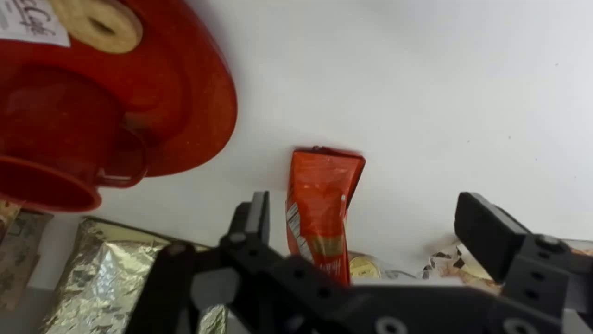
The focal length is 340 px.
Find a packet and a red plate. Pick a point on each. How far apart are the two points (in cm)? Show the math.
Packet: pixel (326, 168), depth ≈ 29.6 cm
Red plate: pixel (167, 79), depth ≈ 24.0 cm
Difference in the image plane ≈ 13.3 cm
Depth difference = 29.6 − 24.0 = 5.6 cm
Straight-line distance = √(difference in the image plane² + depth difference²) = √(13.3² + 5.6²) = 14.4 cm
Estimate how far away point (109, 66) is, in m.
0.235
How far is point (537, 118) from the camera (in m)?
0.264
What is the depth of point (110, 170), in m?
0.300
